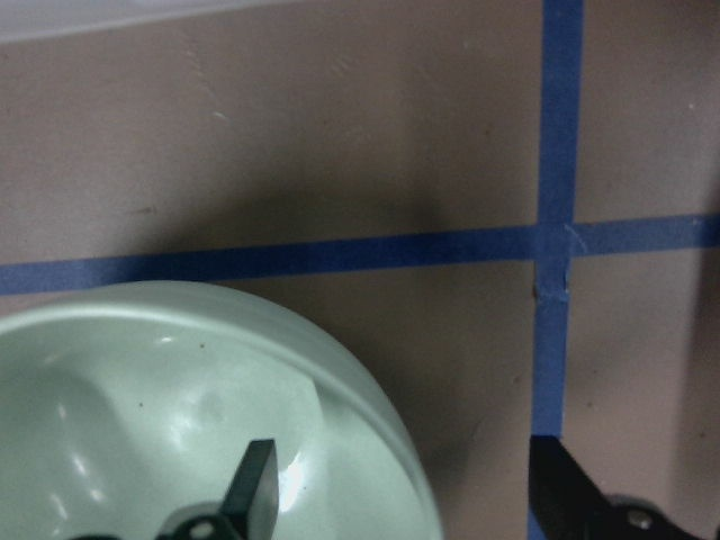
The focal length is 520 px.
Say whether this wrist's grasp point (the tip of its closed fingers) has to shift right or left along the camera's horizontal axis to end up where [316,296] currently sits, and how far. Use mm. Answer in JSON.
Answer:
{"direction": "left", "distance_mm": 25}

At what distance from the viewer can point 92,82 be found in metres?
0.139

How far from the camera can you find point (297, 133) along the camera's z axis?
14.1 centimetres

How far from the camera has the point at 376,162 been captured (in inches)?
5.64

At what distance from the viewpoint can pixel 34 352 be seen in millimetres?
139

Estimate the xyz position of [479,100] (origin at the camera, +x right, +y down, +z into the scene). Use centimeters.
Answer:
(3.1, -4.4, 13.6)

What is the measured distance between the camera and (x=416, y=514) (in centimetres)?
13.2

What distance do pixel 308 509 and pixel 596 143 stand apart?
0.477 feet

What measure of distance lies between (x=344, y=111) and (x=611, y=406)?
123 millimetres

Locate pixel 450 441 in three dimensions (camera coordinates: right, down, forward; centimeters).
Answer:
(2.9, 5.7, 17.4)

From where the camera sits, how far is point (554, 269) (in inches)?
5.97

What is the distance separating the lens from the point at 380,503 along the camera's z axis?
0.150 metres

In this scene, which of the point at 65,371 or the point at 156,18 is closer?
the point at 156,18

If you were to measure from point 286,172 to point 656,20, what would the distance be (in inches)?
3.97

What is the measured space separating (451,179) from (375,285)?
38 millimetres

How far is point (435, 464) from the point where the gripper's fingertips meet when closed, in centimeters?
2.3

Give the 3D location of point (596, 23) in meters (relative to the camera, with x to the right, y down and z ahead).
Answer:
(0.058, -0.061, 0.128)

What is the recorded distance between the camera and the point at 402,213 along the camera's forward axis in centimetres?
14.8

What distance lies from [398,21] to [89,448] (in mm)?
160

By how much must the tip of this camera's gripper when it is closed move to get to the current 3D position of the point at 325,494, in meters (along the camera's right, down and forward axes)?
(-0.024, 0.017, 0.013)

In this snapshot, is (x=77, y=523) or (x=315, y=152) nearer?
(x=315, y=152)

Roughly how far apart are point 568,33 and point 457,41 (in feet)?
0.090

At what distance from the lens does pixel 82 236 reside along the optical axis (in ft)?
0.509

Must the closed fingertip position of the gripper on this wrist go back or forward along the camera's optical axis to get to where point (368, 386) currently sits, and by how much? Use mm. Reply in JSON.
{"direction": "back", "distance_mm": 39}

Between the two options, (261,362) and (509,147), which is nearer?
(509,147)
